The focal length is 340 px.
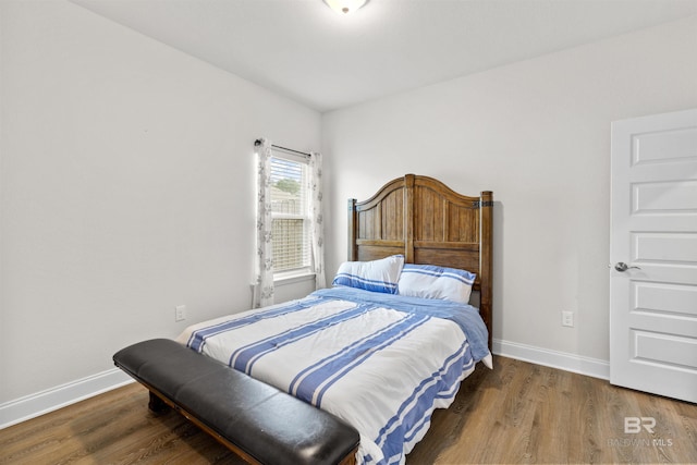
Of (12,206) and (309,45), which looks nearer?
(12,206)

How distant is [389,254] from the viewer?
12.1ft

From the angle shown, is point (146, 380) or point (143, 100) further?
point (143, 100)

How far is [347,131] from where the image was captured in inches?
161

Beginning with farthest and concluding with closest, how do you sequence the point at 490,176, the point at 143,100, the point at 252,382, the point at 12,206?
the point at 490,176
the point at 143,100
the point at 12,206
the point at 252,382

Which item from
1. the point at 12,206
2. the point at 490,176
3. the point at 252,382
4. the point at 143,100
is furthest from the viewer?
the point at 490,176

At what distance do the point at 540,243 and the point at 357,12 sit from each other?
91.7 inches

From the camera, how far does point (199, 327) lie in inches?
88.0

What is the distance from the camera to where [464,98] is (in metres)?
3.28

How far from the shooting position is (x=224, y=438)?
135 centimetres

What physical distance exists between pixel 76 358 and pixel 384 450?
7.26 ft

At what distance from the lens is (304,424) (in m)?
1.27

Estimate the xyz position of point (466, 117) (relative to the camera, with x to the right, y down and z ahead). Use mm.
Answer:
(1137, -1111, 3273)

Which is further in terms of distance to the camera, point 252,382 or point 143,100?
point 143,100

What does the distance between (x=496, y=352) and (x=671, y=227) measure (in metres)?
1.64

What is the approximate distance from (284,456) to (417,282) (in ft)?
7.18

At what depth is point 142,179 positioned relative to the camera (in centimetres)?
263

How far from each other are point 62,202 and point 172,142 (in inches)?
35.6

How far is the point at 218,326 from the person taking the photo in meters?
2.26

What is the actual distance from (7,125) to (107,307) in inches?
50.8

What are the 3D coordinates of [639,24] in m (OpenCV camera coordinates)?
(2.09, -1.50, 2.45)

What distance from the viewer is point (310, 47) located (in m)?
2.75

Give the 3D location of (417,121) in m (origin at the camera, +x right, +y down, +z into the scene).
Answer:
(0.73, -1.17, 3.57)
